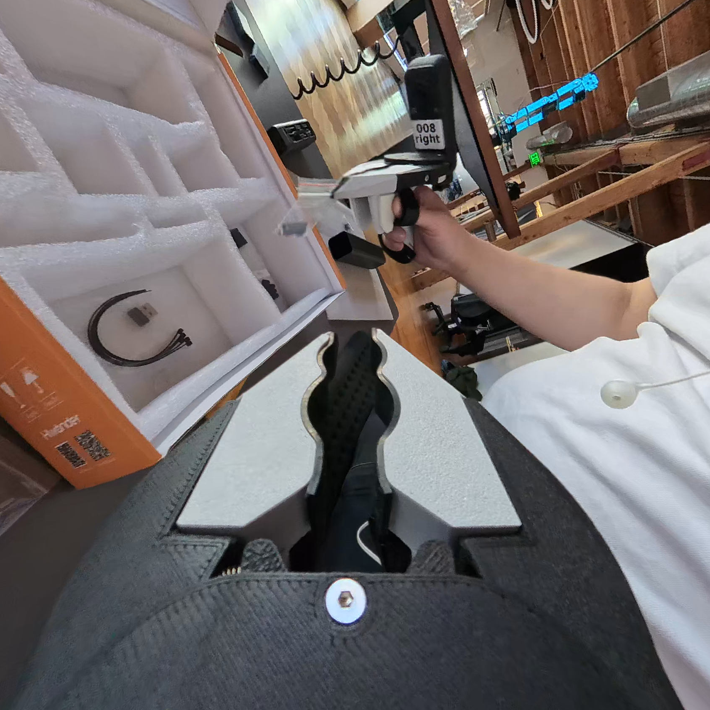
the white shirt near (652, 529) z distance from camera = 19.5 cm
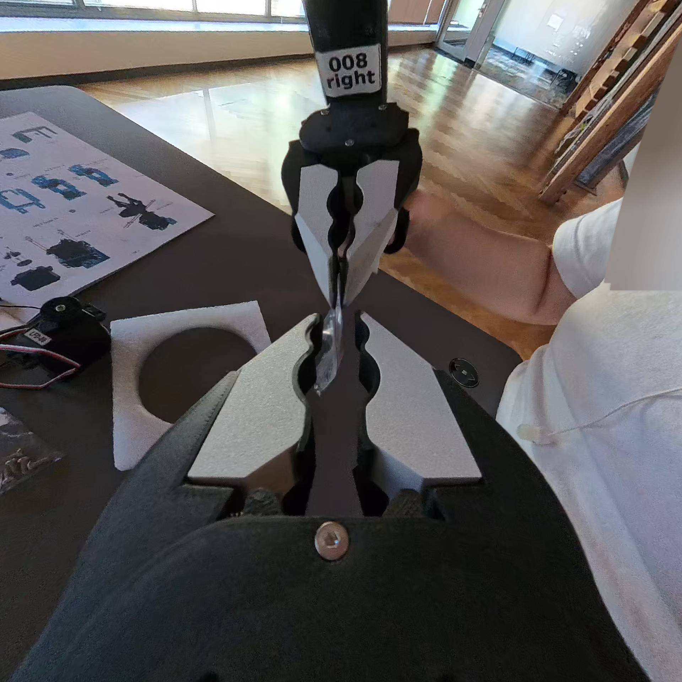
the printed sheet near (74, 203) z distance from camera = 30.3 cm
